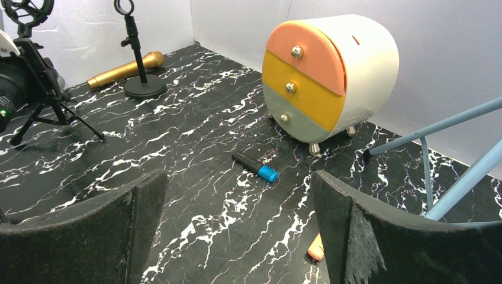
How far does the small blue cap at column 267, row 173 sit to either side of the jaws? Report lengths in centimeters. No need to be exact.
Answer: Probably 4 cm right.
Figure out the distance from the fingertips to the pale-blue metal sheet-music tripod at column 490, row 159. Report lengths in centimeters. No need to be exact.
Answer: Approximately 29 cm.
How much more forward travel do the fingers need to be level with the small blue cap at column 267, row 173? Report lengths in centimeters. No need to be exact.
Answer: It's 20 cm.
